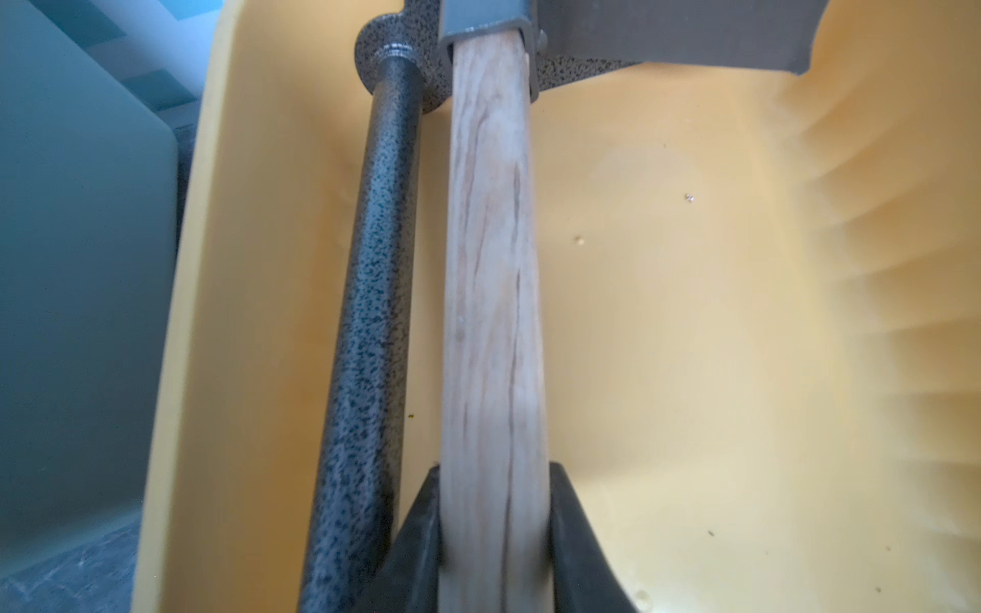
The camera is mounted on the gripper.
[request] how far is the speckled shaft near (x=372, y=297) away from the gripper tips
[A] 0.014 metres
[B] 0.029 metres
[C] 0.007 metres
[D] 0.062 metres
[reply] D
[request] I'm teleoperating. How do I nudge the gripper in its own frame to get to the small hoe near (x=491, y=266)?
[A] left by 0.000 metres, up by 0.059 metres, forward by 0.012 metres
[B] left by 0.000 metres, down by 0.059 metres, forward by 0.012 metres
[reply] A
